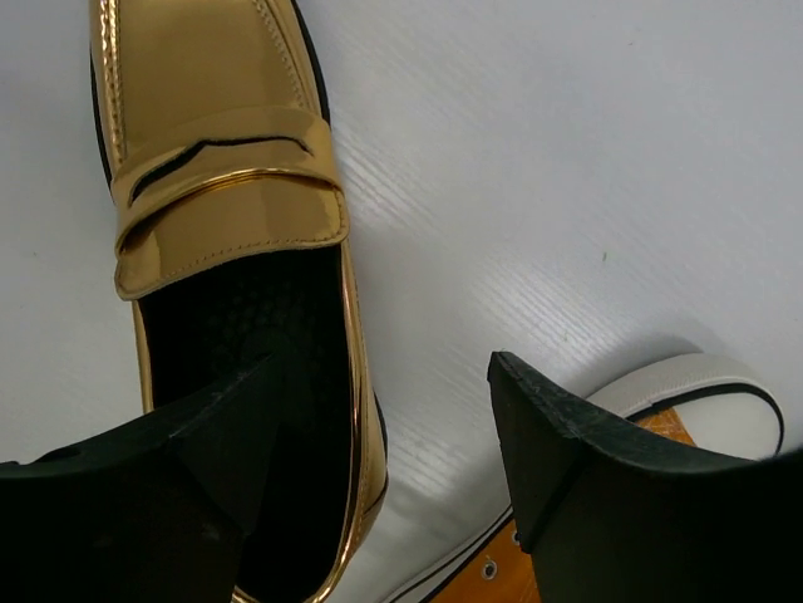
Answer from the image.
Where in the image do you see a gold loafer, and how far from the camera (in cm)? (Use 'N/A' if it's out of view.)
x=227, y=189, 15.5 centimeters
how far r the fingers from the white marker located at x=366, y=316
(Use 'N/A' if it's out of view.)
N/A
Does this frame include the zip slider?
no
